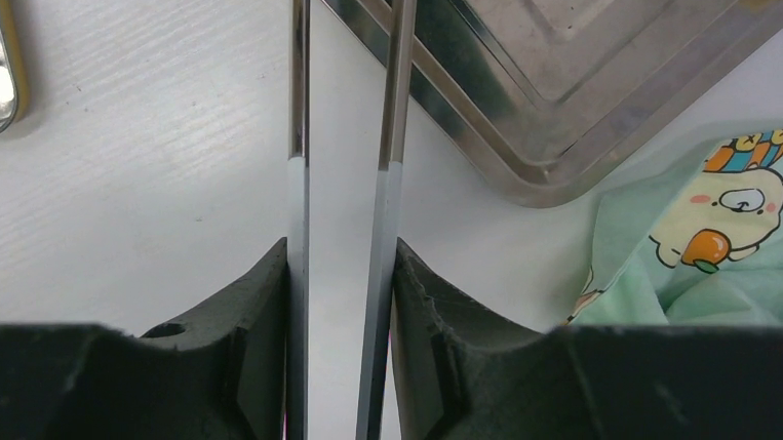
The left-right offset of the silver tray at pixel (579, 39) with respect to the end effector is 0.109 m right.
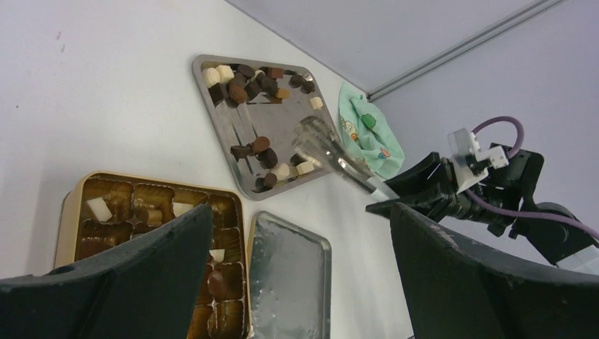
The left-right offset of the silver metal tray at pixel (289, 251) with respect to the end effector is 0.021 m left.
